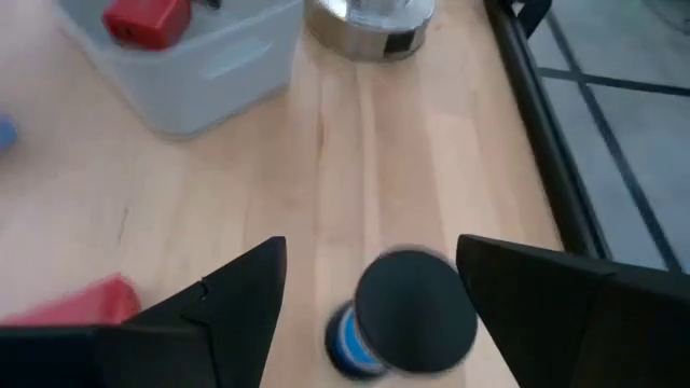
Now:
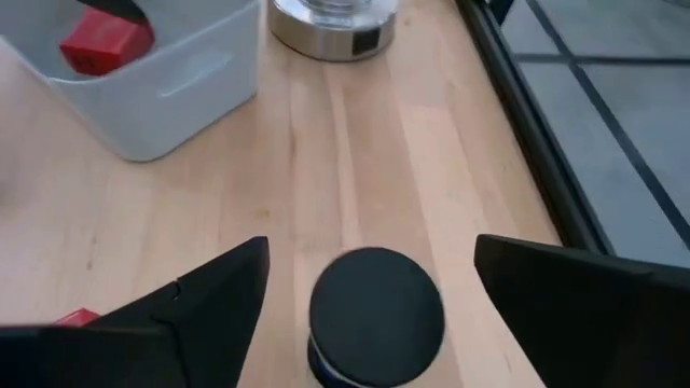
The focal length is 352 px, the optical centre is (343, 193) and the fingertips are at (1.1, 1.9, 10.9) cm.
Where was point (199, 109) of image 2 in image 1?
[236, 94]
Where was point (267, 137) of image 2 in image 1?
[297, 127]
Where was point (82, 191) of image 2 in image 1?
[115, 161]
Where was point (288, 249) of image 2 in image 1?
[311, 241]
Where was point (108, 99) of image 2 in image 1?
[149, 76]
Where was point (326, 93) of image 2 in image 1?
[356, 89]
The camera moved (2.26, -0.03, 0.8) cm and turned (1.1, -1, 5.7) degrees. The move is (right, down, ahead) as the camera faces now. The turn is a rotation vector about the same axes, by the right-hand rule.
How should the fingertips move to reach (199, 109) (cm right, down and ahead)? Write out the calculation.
In image 1: (236, 94)
Lens distortion: small
Corrected for the turn = (236, 94) rotated by (-1.1, 1, -5.7) degrees = (234, 112)
Disparity in x = 234 - 199 = 35 px
Pixels from centre = 234 - 343 = -109 px
Depth = (focal length * move right - pixels from centre * move ahead) / disparity = (352 * 2.26 - (-109) * 0.8) / 35 = (795.52 - (-87.2)) / 35 = 882.72 / 35 = 25.2 cm
Right of the camera = (x - centre x) * depth / focal length = (199 - 343) * 25.2 / 352 = -10.3 cm
Down from the camera = (y - centre y) * depth / focal length = (109 - 193) * 25.2 / 352 = -6.0 cm
Offset = (right, down, depth) - fingertips = (-10.3, -6.0, 25.2) - (1.1, 1.9, 10.9) = (-11.4, -7.9, 14.3) cm
Between the fingers? no
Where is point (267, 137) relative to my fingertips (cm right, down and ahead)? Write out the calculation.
In image 1: (297, 127)
Lens distortion: small
Corrected for the turn = (297, 127) rotated by (-1.1, 1, -5.7) degrees = (297, 139)
Disparity in x = 297 - 267 = 30 px
Pixels from centre = 297 - 343 = -46 px
Depth = (focal length * move right - pixels from centre * move ahead) / disparity = (352 * 2.26 - (-46) * 0.8) / 30 = (795.52 - (-36.8)) / 30 = 832.32 / 30 = 27.7 cm
Right of the camera = (x - centre x) * depth / focal length = (267 - 343) * 27.7 / 352 = -6.0 cm
Down from the camera = (y - centre y) * depth / focal length = (137 - 193) * 27.7 / 352 = -4.4 cm
Offset = (right, down, depth) - fingertips = (-6.0, -4.4, 27.7) - (1.1, 1.9, 10.9) = (-7.1, -6.3, 16.8) cm
Between the fingers? no
